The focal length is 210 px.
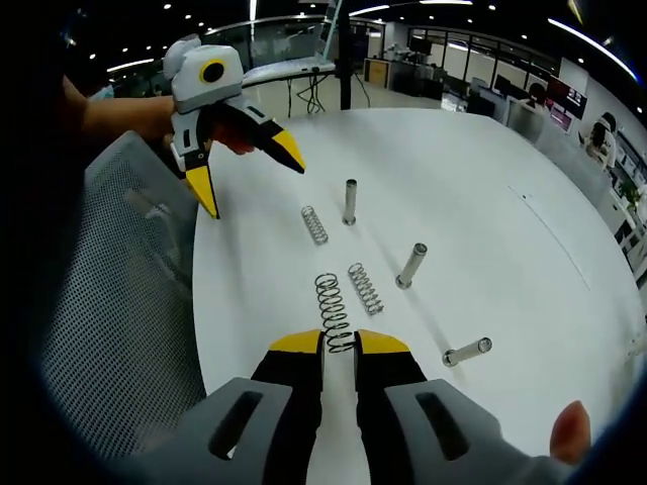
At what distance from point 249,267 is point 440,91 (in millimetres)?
5646

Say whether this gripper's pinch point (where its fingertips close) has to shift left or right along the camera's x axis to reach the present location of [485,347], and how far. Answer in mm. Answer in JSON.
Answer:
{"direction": "right", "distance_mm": 104}

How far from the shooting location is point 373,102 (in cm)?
327.6

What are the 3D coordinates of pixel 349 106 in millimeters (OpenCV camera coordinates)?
(60, -459, 635)

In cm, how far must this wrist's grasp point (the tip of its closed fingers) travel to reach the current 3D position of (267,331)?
8.3

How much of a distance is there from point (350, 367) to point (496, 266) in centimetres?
21.6

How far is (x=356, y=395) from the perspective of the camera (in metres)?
0.14

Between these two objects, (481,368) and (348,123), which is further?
(348,123)

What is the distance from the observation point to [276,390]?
0.187ft

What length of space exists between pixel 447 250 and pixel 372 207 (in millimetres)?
111

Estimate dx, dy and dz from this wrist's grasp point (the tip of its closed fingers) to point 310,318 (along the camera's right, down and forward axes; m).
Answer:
(-0.023, 0.010, 0.060)

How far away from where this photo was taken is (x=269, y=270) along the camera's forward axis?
0.716 ft

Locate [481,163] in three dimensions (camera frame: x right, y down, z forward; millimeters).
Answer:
(347, -178, 386)

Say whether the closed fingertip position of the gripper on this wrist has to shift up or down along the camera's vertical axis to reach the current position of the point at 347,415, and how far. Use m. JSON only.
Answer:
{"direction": "down", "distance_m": 0.078}

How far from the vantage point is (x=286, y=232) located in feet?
0.83

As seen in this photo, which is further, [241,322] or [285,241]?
[285,241]

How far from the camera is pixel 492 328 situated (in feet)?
0.54

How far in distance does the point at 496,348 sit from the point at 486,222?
7.42 inches

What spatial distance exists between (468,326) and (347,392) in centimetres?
13.2

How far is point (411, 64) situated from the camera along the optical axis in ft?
11.28

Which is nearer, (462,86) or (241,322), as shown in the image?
(241,322)

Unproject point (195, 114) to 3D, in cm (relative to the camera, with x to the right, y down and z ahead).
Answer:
(-13.8, -12.7, 15.8)

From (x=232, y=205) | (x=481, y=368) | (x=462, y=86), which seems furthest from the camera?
(x=462, y=86)

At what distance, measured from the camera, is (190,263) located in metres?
0.27

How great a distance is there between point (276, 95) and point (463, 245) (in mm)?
4020

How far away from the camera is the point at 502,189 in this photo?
324mm

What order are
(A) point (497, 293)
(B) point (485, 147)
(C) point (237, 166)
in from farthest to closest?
1. (B) point (485, 147)
2. (C) point (237, 166)
3. (A) point (497, 293)
